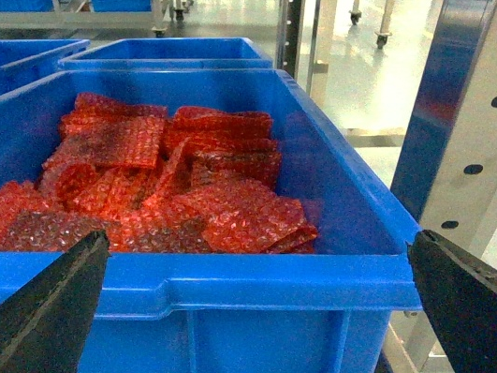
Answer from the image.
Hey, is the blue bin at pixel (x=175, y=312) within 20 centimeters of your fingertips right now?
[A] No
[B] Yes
B
